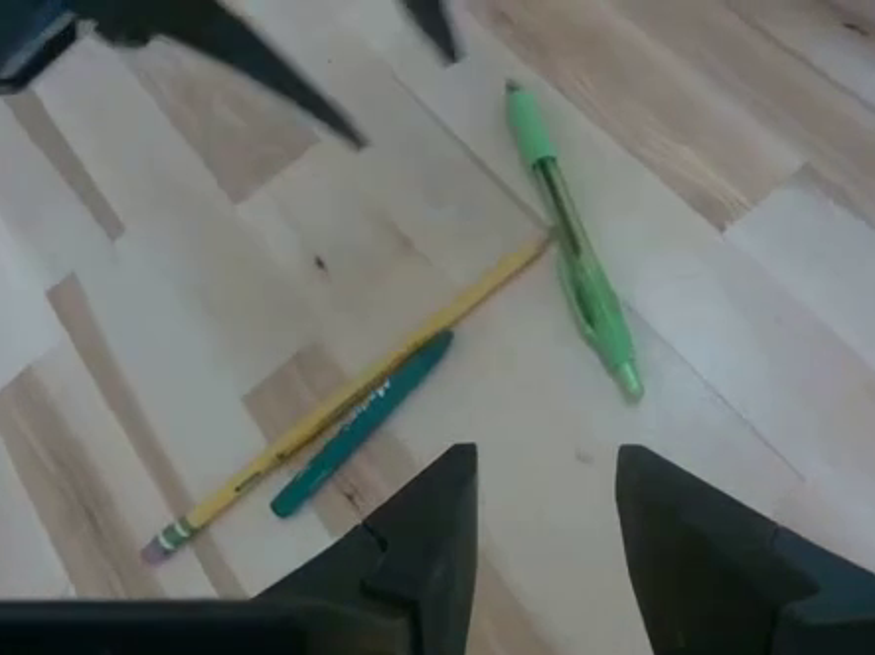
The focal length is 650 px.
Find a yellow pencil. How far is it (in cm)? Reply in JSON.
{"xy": [176, 533], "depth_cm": 23.3}
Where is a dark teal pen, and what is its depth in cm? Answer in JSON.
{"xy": [370, 415], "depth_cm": 23.3}
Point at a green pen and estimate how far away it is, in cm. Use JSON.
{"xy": [585, 283], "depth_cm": 23.7}
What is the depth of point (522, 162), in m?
0.259
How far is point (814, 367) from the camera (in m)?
0.217
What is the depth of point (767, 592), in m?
0.061
